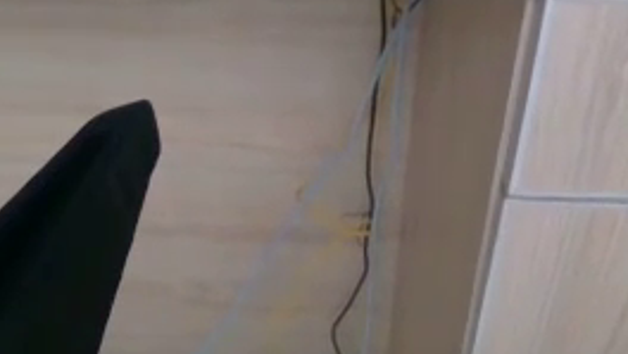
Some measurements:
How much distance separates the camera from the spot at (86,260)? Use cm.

The camera is 10.7 centimetres from the spot at (86,260).

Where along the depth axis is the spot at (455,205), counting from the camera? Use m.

I'd estimate 0.594 metres.

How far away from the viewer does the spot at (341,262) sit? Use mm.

Depth: 1134 millimetres.

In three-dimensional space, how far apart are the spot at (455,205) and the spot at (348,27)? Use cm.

About 36.6 centimetres.

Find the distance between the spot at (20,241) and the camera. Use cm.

Depth: 9.8 centimetres.

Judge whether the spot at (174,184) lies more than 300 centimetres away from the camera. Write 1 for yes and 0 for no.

0

